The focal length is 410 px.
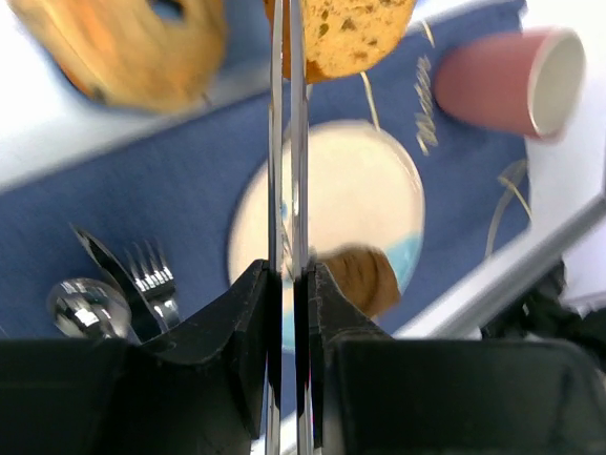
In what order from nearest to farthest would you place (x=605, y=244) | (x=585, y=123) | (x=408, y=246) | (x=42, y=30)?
(x=42, y=30) → (x=408, y=246) → (x=585, y=123) → (x=605, y=244)

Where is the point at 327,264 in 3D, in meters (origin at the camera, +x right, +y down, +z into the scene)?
(0.020, 0.031, 0.347)

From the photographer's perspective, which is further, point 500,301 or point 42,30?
point 500,301

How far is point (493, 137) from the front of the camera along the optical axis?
0.450 meters

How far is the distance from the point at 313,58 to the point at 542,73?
0.835 ft

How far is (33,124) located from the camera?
0.228 meters

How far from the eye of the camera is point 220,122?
280 mm

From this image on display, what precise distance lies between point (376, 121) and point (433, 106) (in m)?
0.074

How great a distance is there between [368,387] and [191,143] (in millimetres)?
264

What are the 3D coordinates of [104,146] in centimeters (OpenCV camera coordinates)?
(-12.1, -4.9, 25.0)

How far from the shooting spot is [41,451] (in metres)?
0.029

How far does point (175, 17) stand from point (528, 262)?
0.569 metres

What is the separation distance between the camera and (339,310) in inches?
3.82

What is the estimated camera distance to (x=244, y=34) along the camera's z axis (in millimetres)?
272

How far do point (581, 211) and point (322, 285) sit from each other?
2.246 feet

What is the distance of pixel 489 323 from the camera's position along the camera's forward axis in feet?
1.894

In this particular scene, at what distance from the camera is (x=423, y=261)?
1.474ft

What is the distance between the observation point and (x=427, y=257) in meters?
0.452

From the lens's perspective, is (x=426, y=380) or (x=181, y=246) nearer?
(x=426, y=380)

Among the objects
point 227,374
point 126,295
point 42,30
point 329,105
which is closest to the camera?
point 227,374

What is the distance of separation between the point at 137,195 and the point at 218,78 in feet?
0.308

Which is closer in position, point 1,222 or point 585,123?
point 1,222

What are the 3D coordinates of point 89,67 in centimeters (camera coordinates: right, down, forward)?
(-9.9, -7.4, 19.0)
